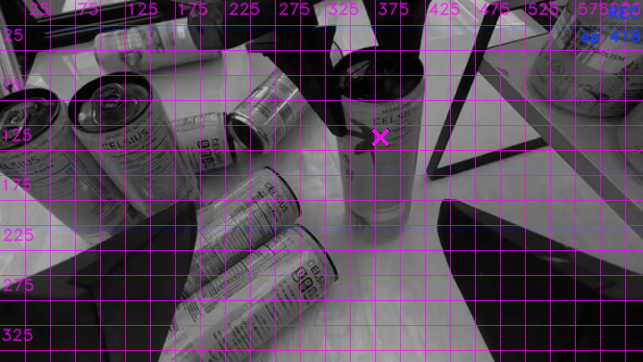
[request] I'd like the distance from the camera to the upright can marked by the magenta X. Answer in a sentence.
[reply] It's roughly 22 cm from the lens.
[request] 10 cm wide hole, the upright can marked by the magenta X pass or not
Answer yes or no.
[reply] yes
